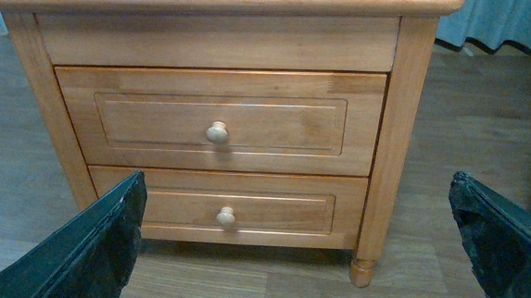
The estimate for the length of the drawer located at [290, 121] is 14.5 inches.
